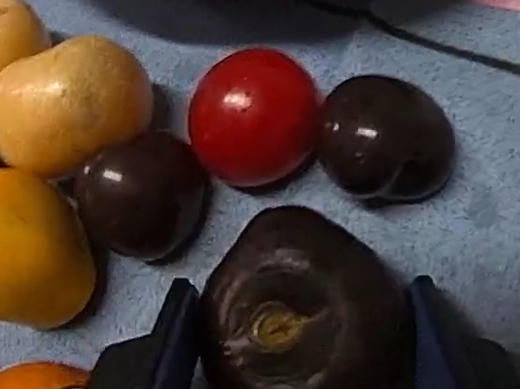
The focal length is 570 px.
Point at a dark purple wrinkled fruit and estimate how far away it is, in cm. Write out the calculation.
Position in the image: (383, 136)
Edges: (320, 132), (454, 146)
Size in the image = √((454 - 320)² + (146 - 132)²) = 135 px
Physical size ≈ 3.0 cm
Distance from the camera = focal length · physical size / size in the image = 570 · 3.0 / 135 = 12.7 cm
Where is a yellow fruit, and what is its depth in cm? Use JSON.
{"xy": [11, 249], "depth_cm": 11.3}
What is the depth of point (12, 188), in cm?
11.9
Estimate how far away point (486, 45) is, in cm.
14.9
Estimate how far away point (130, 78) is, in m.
0.13
